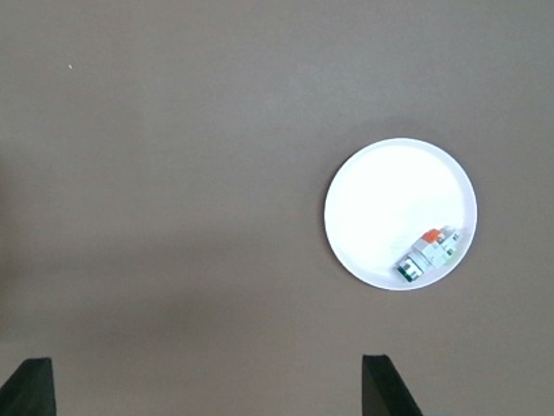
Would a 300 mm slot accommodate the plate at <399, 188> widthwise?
yep

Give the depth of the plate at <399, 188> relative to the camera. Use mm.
About 639 mm from the camera.

